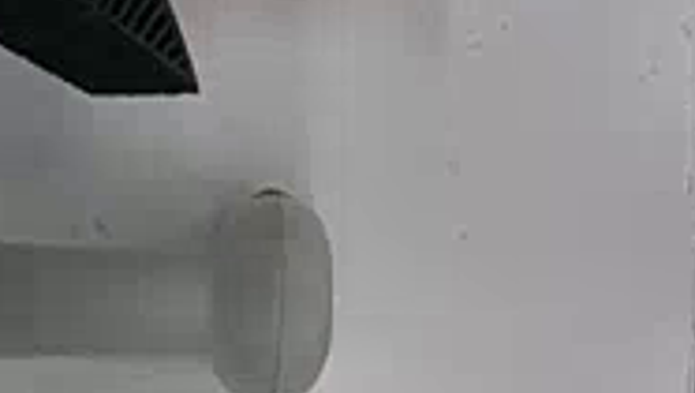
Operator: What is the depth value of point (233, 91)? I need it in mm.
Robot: 311 millimetres.
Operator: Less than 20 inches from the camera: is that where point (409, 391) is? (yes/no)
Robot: Yes.
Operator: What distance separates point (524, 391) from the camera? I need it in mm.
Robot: 408 millimetres.
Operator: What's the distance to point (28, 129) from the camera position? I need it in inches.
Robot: 10.6 inches.
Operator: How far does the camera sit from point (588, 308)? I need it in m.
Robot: 0.438 metres.
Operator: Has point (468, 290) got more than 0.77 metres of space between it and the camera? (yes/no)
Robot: No.
